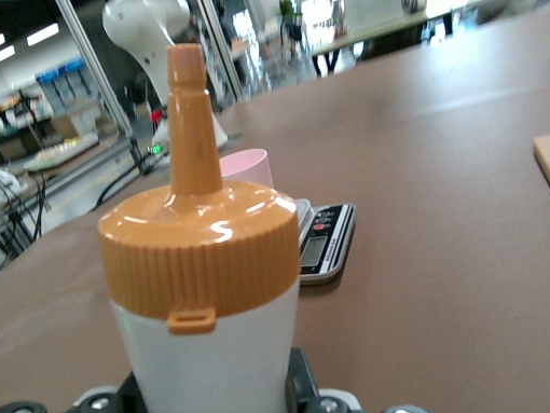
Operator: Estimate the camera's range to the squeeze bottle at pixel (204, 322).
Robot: Maybe 8.3 cm.
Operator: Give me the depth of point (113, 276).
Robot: The camera is 8.8 cm from point (113, 276).
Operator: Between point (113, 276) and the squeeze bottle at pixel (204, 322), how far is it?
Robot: Looks like 2.3 cm.
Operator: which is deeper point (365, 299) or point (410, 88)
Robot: Point (410, 88) is the more distant one.
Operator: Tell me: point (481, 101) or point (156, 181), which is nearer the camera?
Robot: Point (481, 101) sits closer.
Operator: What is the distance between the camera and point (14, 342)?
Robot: It's 50.5 cm away.
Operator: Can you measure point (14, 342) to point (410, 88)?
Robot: That's roughly 93.0 cm.
